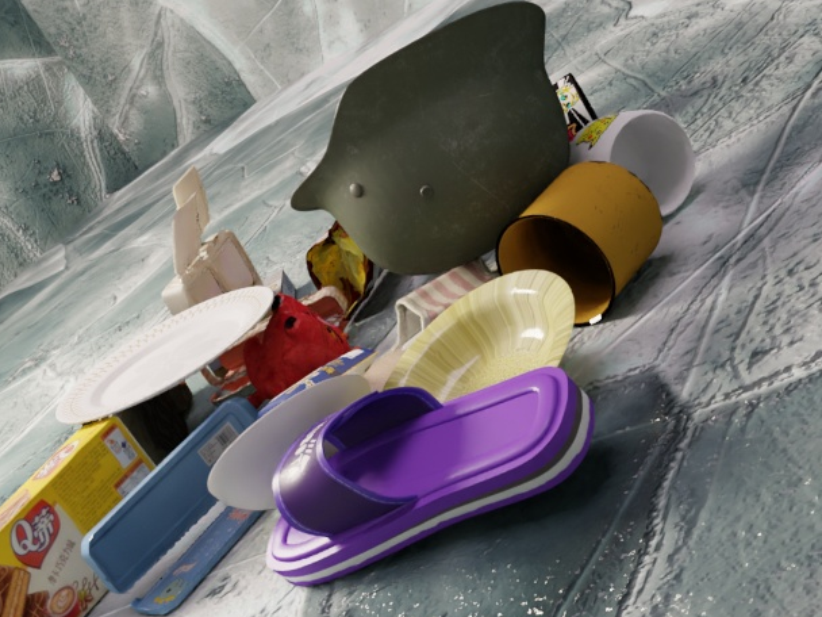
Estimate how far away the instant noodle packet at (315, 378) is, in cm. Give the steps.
Edge pixels: (260, 408), (373, 352)
Physical size ~ 10.3 cm
Size in pixels = sqrt((373 - 260)**2 + (408 - 352)**2) = 126 px
Focal length ~ 1240 px
Distance from the camera = focal length * physical size / size in pixels = 1240 * 10.3 / 126 = 101.4 cm
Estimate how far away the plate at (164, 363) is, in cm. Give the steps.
Edge pixels: (56, 418), (275, 292)
Physical size ~ 24.7 cm
Size in pixels = sqrt((275 - 56)**2 + (418 - 292)**2) = 253 px
Distance from the camera = focal length * physical size / size in pixels = 1240 * 24.7 / 253 = 121.1 cm
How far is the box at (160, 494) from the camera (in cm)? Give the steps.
Edge pixels: (95, 571), (256, 414)
Physical size ~ 18.7 cm
Size in pixels = sqrt((256 - 95)**2 + (571 - 414)**2) = 225 px
Distance from the camera = focal length * physical size / size in pixels = 1240 * 18.7 / 225 = 103.1 cm
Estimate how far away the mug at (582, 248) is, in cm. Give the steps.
Edge pixels: (600, 161), (510, 273)
Physical size ~ 11.3 cm
Size in pixels = sqrt((600 - 510)**2 + (273 - 161)**2) = 144 px
Distance from the camera = focal length * physical size / size in pixels = 1240 * 11.3 / 144 = 97.3 cm
